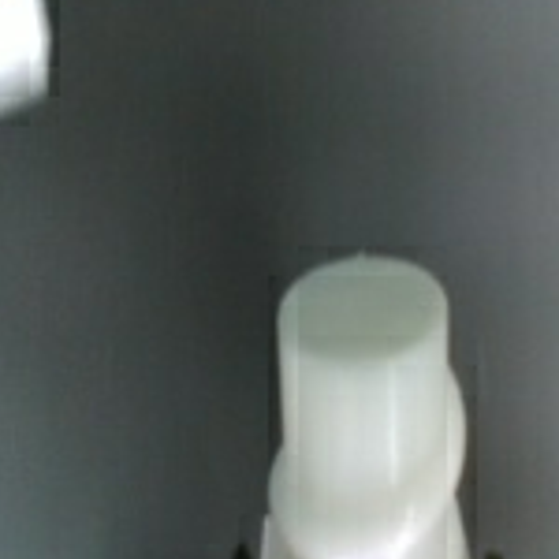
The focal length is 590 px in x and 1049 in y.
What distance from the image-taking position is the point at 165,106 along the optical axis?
0.115 meters

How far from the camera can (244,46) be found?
4.40 inches

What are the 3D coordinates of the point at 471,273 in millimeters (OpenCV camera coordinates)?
(39, -1, 118)

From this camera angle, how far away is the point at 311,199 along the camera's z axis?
0.116 m

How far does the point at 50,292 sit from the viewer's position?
0.401 feet

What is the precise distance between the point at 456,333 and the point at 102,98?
75mm

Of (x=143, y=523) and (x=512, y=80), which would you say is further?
(x=143, y=523)

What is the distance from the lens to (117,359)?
12.4 cm

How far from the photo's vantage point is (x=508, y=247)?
11.6cm

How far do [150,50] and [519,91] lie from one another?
7.0 centimetres

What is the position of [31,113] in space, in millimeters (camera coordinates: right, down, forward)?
(-46, -17, 116)

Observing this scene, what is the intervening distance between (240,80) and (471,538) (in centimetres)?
7.6

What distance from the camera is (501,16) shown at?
109 mm

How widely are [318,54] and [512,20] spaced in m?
0.037

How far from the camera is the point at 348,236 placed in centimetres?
11.7

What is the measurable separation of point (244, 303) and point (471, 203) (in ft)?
0.155

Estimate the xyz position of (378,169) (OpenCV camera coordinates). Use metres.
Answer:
(0.019, -0.012, 0.115)

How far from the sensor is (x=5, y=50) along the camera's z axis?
114mm

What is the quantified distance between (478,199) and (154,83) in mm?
64

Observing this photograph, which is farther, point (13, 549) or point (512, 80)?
point (13, 549)
